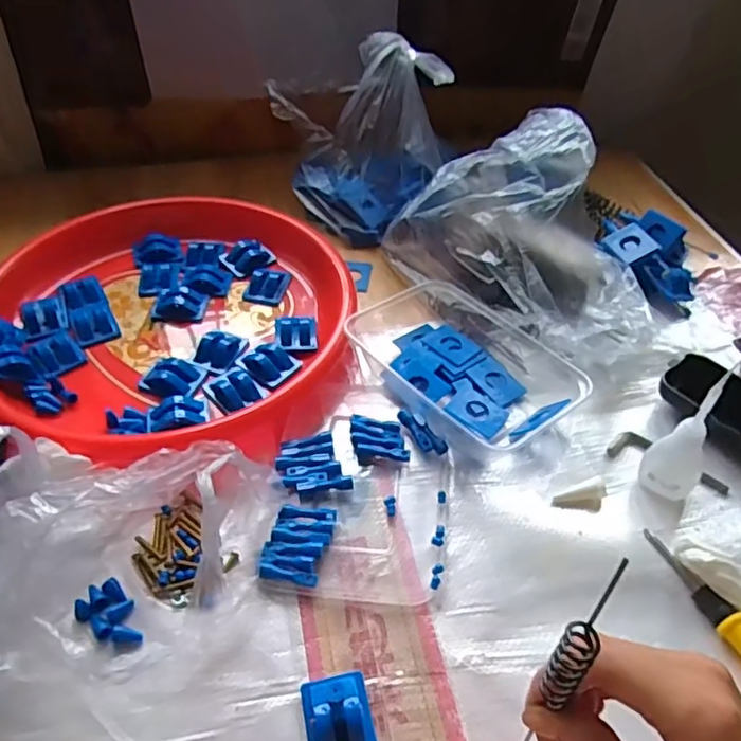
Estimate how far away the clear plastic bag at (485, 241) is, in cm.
53.0
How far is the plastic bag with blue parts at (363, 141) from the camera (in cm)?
61.3
